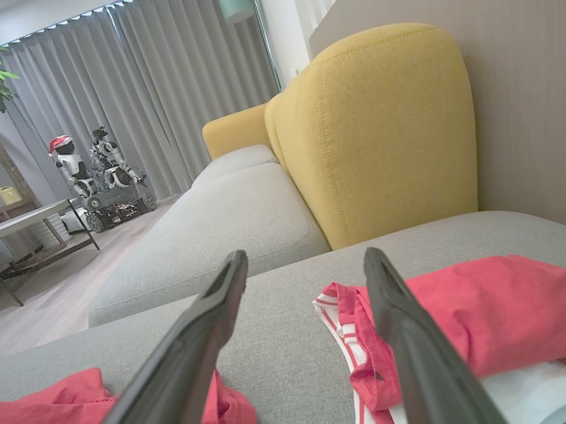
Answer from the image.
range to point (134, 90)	351.4 centimeters
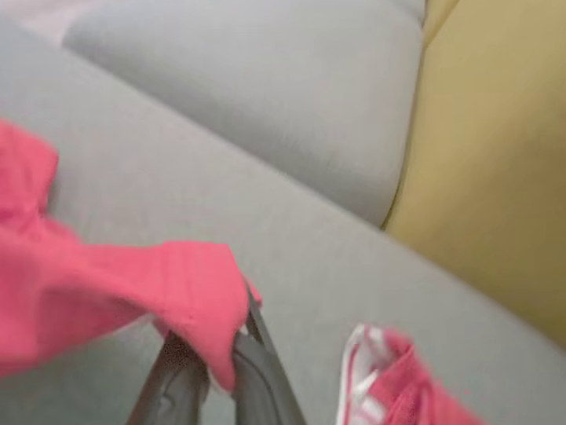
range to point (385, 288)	35.9 centimeters
